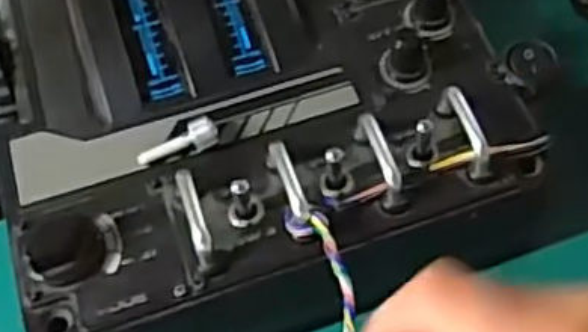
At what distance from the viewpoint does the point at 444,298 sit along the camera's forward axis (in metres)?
0.21

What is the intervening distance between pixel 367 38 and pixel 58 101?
0.382 feet

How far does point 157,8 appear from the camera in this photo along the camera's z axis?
34.1 centimetres

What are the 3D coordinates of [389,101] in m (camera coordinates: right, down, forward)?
(0.035, -0.023, 0.317)

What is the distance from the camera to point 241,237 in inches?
11.54

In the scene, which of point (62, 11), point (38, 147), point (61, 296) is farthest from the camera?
point (62, 11)

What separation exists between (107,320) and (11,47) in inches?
4.95

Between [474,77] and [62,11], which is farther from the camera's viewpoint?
[62,11]

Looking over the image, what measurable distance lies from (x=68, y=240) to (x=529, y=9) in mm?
233

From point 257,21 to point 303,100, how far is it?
3.9 centimetres

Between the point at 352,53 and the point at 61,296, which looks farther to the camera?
the point at 352,53

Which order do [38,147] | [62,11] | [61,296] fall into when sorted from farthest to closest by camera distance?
1. [62,11]
2. [38,147]
3. [61,296]

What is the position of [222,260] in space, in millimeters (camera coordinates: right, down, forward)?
(-23, 30, 289)

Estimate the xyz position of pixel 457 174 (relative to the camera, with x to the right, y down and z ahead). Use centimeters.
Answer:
(5.7, 0.3, 29.6)

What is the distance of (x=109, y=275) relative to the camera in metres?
0.29

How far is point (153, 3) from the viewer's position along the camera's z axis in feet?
1.12

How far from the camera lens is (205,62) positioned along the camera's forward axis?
13.00 inches

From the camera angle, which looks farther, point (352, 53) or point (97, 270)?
point (352, 53)

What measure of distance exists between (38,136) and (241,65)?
76mm

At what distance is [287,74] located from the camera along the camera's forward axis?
1.081ft

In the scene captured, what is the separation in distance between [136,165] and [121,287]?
0.154ft

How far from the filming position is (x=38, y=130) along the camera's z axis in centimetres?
32.7

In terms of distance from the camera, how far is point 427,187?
0.964 ft
